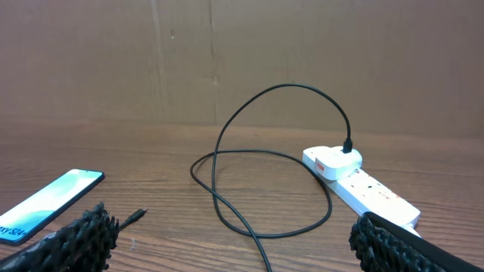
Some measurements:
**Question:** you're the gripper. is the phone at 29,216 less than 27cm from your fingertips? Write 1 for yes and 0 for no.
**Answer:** 0

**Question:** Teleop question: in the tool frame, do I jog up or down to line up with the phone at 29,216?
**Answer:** down

